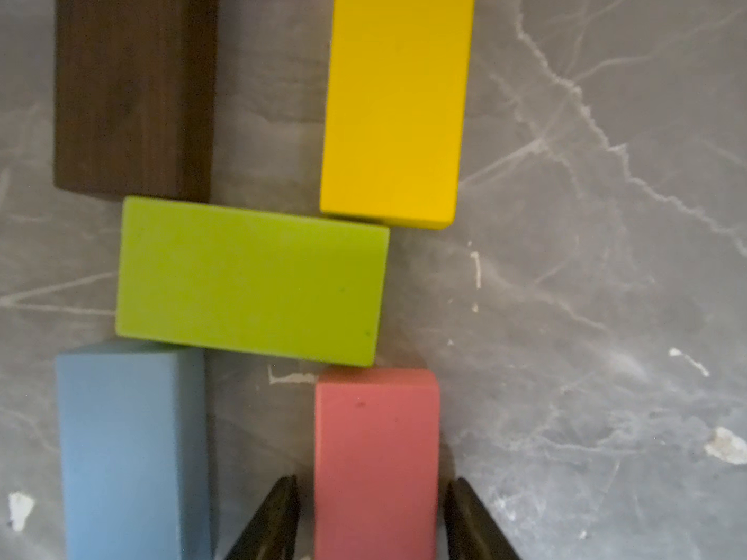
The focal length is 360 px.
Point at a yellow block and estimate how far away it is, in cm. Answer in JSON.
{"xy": [402, 33], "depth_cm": 7.5}
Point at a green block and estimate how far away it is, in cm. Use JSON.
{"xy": [236, 279], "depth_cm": 8.0}
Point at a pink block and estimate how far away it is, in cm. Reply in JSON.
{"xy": [377, 407], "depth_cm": 8.0}
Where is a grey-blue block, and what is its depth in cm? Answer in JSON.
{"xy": [130, 385], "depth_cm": 8.2}
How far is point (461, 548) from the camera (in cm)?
7.9
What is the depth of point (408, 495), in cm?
8.1
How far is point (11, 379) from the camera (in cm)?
9.6
